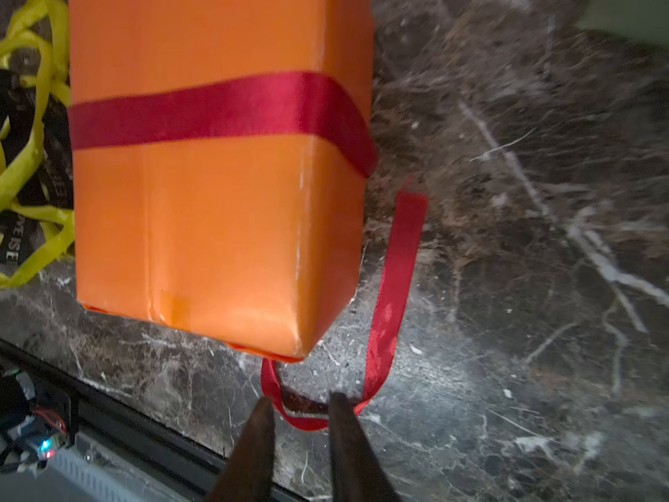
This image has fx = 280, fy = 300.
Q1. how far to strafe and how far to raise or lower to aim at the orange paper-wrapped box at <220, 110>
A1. 33 mm to the left and 84 mm up

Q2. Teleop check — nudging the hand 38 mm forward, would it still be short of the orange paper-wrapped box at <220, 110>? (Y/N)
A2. Y

